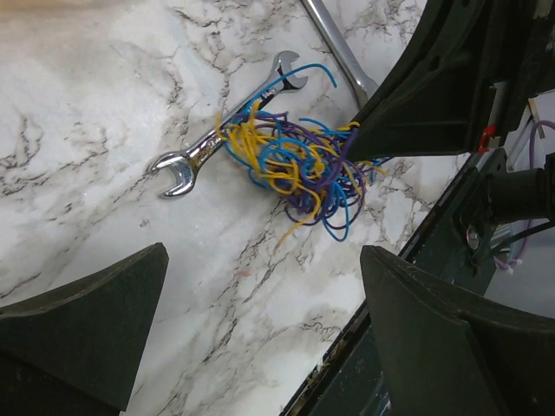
1. Taking 0.17m as the threshold, is point column 385, row 141 beyond it from the camera?
yes
2. 0.4m — is point column 253, row 166 closer than that to the camera?
yes
3. depth from camera for point column 269, row 83
In meters, please. Number only.
0.24
4. Depth to point column 535, row 200, please. In meters, please. Number only.
0.39
5. Estimate the camera's range to point column 122, row 358. In meters, please. Number only.
0.10
6. Identify whichever of point column 515, row 124 and point column 384, row 276 lies farther from the camera.
point column 515, row 124
